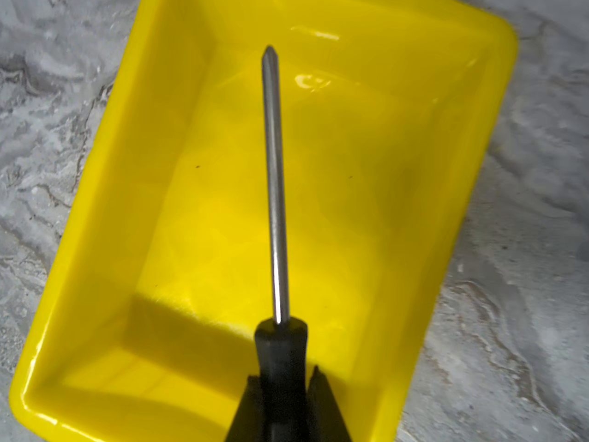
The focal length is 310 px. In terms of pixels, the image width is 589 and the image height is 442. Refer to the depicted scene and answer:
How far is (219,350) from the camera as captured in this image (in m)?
0.217

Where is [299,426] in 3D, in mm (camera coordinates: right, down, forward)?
(1, 49, 79)

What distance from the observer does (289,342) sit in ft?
0.272

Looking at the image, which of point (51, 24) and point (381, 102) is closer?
point (381, 102)

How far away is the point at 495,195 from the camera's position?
0.673 ft

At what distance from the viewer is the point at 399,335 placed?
0.137 m

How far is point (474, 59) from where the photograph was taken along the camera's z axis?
0.506 ft

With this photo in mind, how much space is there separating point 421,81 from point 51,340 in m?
0.248

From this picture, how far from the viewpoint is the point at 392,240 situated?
21.0 cm

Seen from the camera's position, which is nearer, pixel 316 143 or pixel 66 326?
pixel 66 326

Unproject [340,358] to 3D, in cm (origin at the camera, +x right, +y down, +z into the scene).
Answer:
(3.1, 8.6, 21.0)

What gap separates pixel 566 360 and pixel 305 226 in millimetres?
182

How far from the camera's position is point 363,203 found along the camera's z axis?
21.3 cm

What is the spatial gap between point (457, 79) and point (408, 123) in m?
0.044

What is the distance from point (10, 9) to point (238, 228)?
0.257 meters

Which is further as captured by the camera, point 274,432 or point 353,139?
point 353,139

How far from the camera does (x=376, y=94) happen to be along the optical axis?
21.7 cm

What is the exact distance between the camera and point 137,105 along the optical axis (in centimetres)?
16.2

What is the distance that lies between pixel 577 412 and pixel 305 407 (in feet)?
0.707

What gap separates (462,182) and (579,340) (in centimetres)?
14.6

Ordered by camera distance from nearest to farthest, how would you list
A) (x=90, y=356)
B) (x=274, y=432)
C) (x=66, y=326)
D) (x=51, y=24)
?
(x=274, y=432) → (x=66, y=326) → (x=90, y=356) → (x=51, y=24)

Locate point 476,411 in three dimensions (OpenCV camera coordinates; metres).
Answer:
(0.116, 0.114, 0.200)

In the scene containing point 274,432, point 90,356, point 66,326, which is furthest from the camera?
point 90,356
